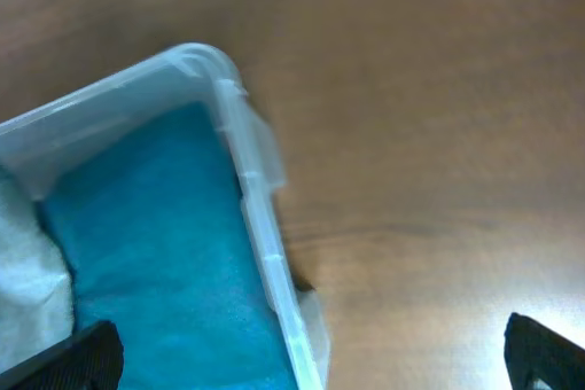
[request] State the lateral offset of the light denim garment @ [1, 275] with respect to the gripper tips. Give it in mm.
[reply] left: 237 millimeters
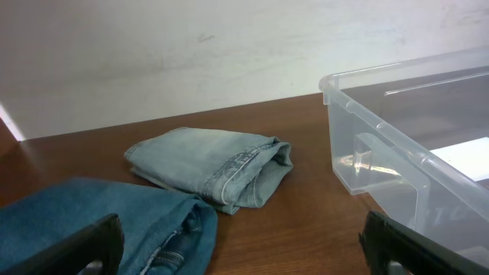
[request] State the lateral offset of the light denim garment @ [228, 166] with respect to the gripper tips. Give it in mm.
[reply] left: 22 millimeters
